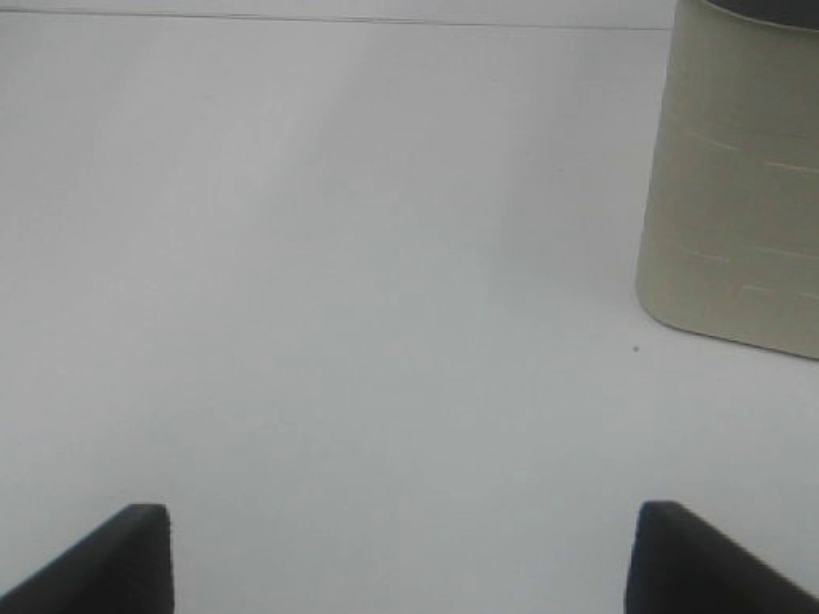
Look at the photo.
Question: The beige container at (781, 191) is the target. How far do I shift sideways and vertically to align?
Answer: 174 mm to the right, 13 mm up

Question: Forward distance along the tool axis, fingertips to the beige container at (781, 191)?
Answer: approximately 252 mm

